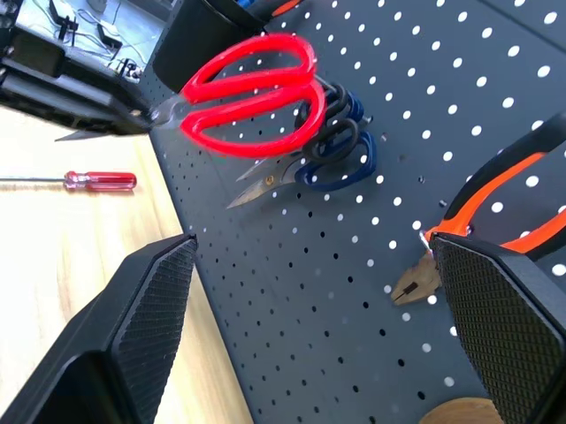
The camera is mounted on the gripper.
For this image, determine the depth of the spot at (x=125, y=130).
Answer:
The camera is 8.0 in from the spot at (x=125, y=130).
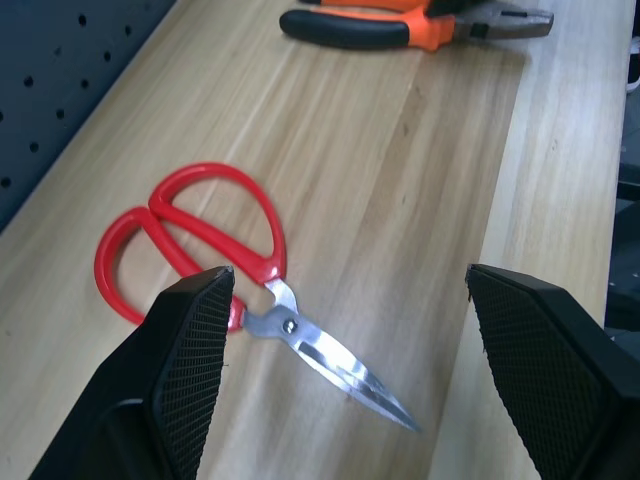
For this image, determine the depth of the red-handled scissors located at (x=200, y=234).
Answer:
The camera is 7.8 in from the red-handled scissors located at (x=200, y=234).
